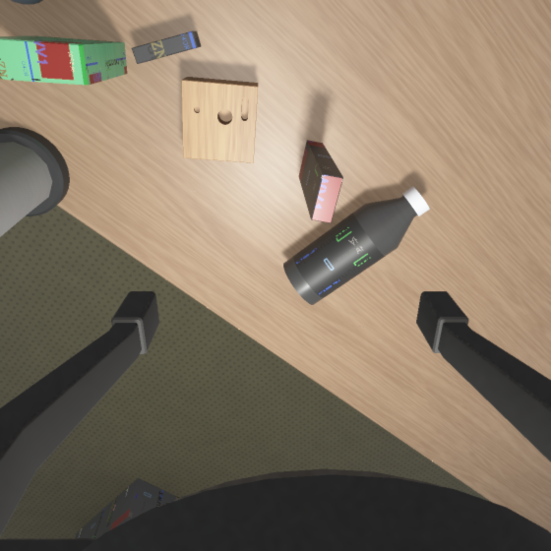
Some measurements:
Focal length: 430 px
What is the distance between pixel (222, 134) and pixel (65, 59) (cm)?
approx. 14.4 centimetres
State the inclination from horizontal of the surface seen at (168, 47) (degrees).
approx. 0°
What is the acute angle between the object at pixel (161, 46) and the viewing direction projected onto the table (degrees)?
approx. 80°
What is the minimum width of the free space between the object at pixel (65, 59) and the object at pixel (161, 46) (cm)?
approx. 1.3 centimetres
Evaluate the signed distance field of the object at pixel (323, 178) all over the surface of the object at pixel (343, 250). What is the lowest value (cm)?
approx. 4.9 centimetres
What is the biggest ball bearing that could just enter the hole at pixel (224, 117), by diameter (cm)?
approx. 1.4 centimetres
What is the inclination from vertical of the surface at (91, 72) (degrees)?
approx. 1°
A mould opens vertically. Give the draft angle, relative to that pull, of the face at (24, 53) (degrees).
approx. 90°
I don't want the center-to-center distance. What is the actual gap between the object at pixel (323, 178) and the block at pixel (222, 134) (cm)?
approx. 5.2 centimetres
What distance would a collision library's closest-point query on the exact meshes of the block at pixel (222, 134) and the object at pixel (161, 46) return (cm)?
approx. 2.1 centimetres
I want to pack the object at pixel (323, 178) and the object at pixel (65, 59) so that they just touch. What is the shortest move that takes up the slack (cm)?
approx. 18.7 centimetres
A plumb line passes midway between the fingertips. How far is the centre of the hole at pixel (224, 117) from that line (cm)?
approx. 4.2 centimetres
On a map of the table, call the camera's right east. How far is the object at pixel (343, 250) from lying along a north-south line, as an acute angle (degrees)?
approx. 55°
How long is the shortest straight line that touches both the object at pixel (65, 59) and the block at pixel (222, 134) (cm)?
approx. 5.7 centimetres
